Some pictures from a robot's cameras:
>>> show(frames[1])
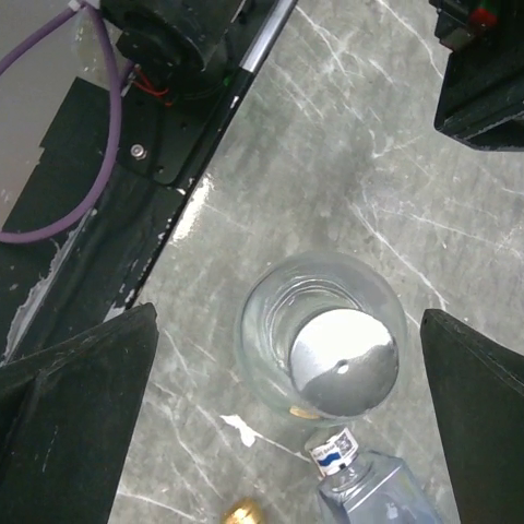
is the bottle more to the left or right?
Right.

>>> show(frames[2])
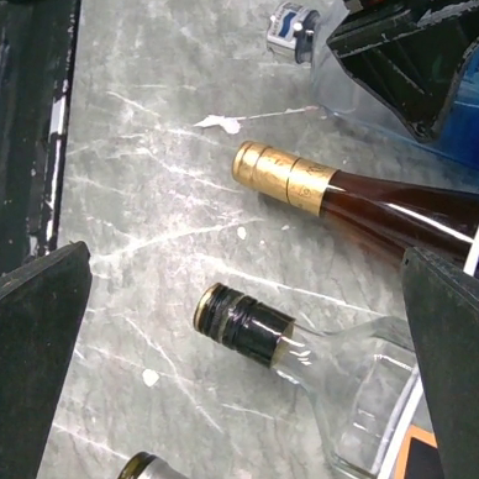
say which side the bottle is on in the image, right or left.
Right.

